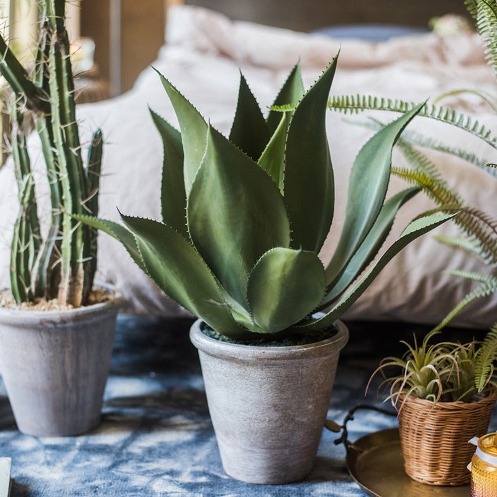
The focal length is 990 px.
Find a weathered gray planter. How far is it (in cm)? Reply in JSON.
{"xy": [268, 404], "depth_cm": 112.5}
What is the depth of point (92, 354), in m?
1.283
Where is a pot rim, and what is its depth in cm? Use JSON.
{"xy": [266, 350], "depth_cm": 110.1}
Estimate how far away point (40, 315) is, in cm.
123.7
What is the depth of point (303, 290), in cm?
105.8
